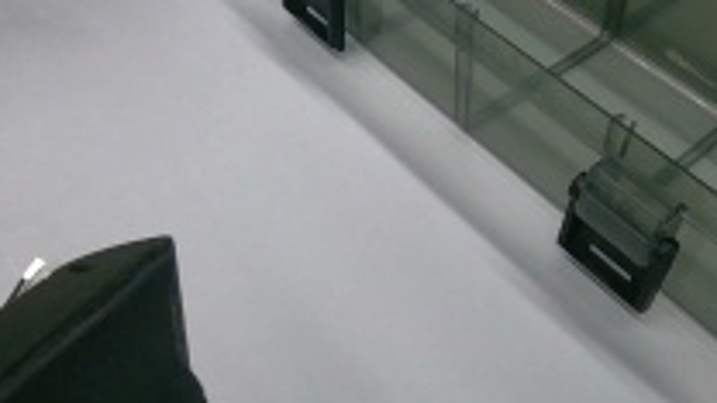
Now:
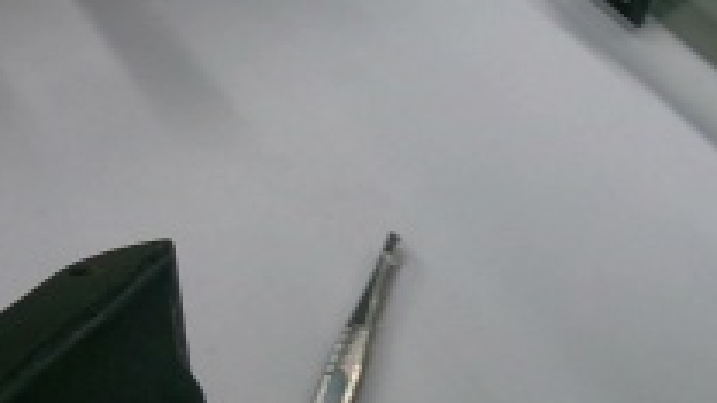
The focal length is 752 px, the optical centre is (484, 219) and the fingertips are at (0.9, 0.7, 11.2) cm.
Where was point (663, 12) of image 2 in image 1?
[367, 39]
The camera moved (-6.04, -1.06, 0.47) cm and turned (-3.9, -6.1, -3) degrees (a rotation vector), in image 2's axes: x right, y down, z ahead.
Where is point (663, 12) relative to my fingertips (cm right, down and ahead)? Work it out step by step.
In image 1: (367, 39)
Lens distortion: small
With the camera's turn undone = (367, 39) rotated by (3.9, 6.1, 3) degrees = (457, -18)
Shift in x = 457 - 663 = -206 px
Pixels from centre = 457 - 484 = -27 px
Depth = (focal length * move right - pixels from centre * move ahead) / shift = (752 * (-6.04) - (-27) * 0.47) / (-206) = (-4542.08 - (-12.69)) / (-206) = -4529.39 / (-206) = 22.0 cm
Right of the camera = (x - centre x) * depth / focal length = (663 - 484) * 22.0 / 752 = 5.2 cm
Down from the camera = (y - centre y) * depth / focal length = (12 - 219) * 22.0 / 752 = -6.1 cm
Offset = (right, down, depth) - fingertips = (5.2, -6.1, 22.0) - (0.9, 0.7, 11.2) = (4.3, -6.8, 10.8) cm
Between the fingers? no
